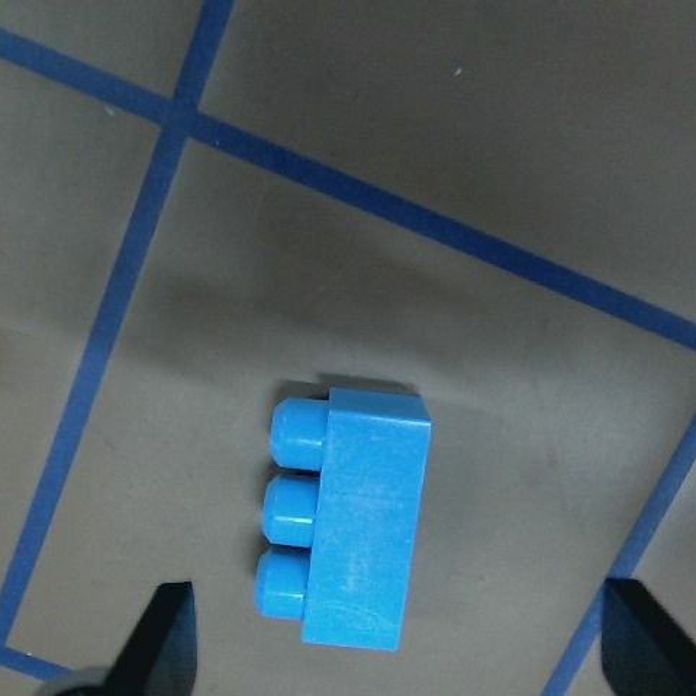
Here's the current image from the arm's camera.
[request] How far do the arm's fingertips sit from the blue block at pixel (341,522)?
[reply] 3.3 inches
